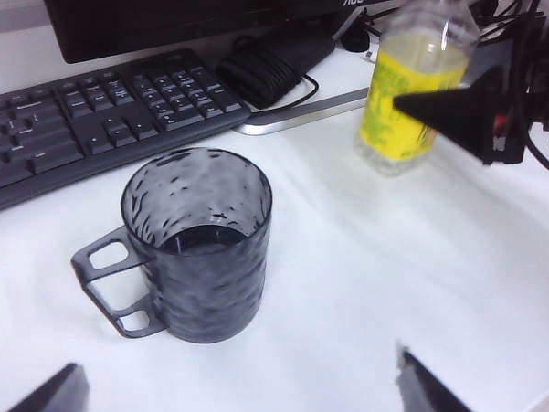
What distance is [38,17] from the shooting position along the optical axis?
0.370 m

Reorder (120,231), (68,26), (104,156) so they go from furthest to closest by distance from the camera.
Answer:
(104,156), (68,26), (120,231)

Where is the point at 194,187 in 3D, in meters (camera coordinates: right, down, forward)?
(-0.049, -0.011, 0.254)

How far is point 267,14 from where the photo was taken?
373 millimetres

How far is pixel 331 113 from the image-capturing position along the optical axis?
16.85 inches

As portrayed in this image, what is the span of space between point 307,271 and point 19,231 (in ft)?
0.704

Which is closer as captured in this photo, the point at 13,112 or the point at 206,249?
the point at 206,249

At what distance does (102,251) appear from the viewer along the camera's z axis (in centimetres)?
30.3

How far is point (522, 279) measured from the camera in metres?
0.305

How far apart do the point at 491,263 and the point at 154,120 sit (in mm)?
303

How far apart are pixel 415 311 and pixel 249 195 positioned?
14.1cm

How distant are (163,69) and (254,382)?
31.8 cm

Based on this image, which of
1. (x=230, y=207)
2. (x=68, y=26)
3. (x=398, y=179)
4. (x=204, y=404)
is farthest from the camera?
(x=398, y=179)

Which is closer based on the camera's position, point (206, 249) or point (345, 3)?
point (206, 249)

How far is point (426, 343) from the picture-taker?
0.268 m

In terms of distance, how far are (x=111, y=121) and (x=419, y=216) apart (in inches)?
10.86

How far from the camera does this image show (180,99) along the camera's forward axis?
392mm

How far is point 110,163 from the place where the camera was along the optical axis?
343mm

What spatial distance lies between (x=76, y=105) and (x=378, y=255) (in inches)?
11.61

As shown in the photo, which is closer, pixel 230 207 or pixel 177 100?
pixel 230 207

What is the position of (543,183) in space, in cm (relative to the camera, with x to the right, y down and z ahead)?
(24.6, -2.1, 37.7)

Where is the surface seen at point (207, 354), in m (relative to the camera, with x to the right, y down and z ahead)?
(-0.041, 0.091, 0.256)

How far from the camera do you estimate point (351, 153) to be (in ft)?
1.285
